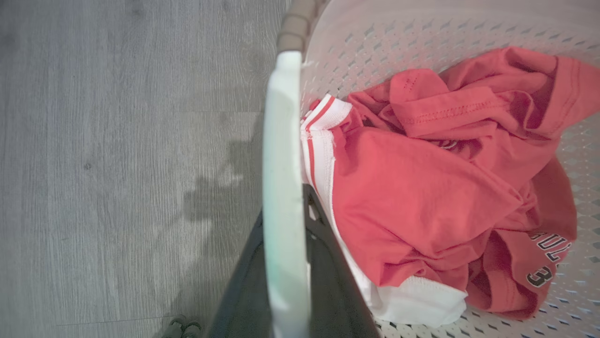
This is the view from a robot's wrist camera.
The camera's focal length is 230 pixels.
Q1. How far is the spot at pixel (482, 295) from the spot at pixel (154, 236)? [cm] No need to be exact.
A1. 40 centimetres

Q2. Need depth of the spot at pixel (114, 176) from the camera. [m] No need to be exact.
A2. 0.33 metres

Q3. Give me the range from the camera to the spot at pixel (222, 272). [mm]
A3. 356 millimetres

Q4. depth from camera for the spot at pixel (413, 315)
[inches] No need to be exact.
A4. 6 inches

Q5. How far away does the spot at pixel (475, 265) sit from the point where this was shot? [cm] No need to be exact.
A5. 18 centimetres

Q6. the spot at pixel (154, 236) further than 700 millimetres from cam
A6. no

